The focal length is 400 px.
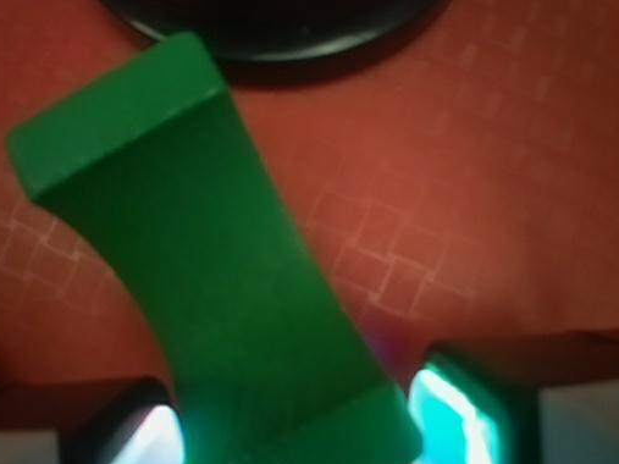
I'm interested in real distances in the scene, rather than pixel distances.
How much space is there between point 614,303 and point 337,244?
5.7 centimetres

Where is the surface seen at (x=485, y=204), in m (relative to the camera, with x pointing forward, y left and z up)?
(0.079, -0.034, 0.005)

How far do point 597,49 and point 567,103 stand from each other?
0.053 feet

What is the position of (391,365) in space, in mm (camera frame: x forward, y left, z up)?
(74, -15, -25)

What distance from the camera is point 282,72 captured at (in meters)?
0.081

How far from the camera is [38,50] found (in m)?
0.082

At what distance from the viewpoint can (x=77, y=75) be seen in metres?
0.081

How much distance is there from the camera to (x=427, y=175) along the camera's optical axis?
80 mm

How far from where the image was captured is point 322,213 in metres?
0.078

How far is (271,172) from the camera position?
3.09 inches

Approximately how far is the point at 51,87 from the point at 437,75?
3.12 inches

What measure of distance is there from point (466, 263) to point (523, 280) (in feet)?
0.038

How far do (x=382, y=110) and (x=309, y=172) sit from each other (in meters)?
0.019

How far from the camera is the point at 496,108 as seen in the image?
3.23 inches

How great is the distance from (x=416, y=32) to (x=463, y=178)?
0.032 meters

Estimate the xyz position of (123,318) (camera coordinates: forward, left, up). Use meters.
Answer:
(0.074, 0.035, -0.016)

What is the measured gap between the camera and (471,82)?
0.083 metres

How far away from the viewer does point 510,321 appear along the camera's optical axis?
0.249ft
